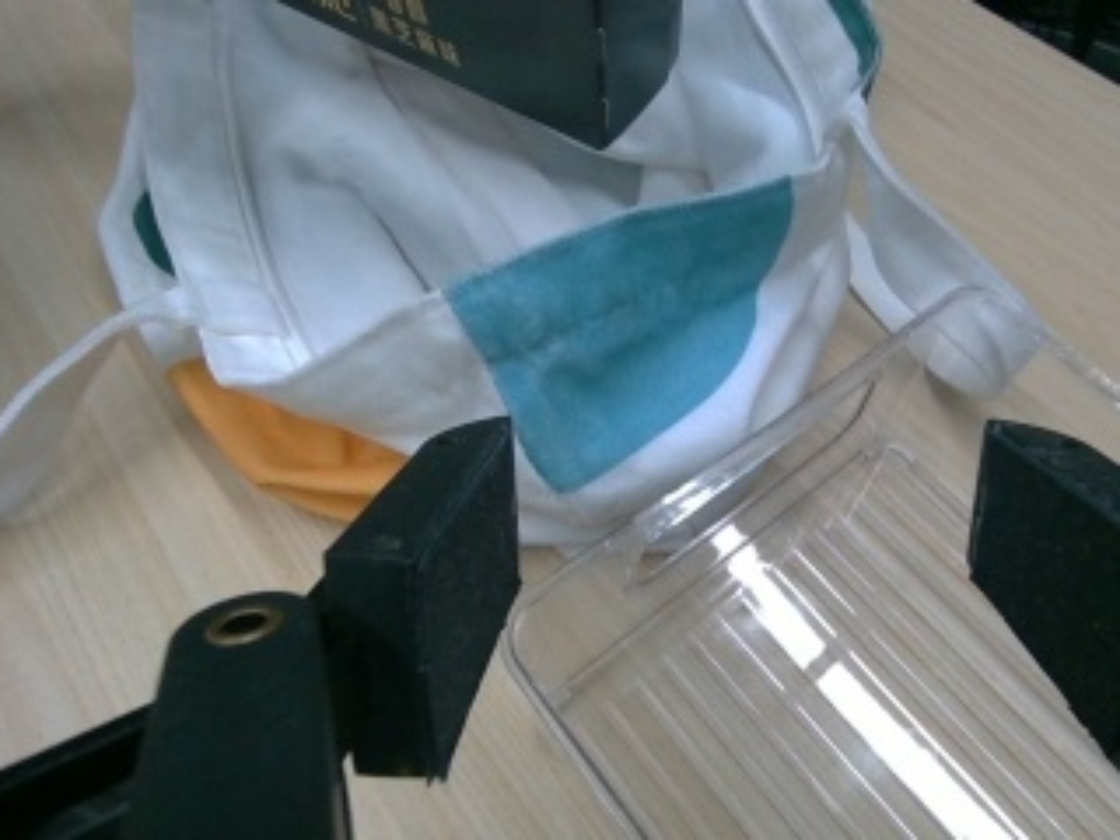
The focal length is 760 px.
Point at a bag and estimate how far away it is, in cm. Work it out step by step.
Location: (407, 271)
Opposite edges: (113, 273), (995, 273)
Size in the image = 995 - 113 = 882 px
True size: about 29.0 cm
Depth = focal length * true size / size in the image = 760 * 29.0 / 882 = 25.0 cm
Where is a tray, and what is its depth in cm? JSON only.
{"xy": [785, 684], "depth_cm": 21.9}
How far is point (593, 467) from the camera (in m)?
0.19
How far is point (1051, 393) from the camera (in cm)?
29.0
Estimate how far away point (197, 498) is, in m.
0.23
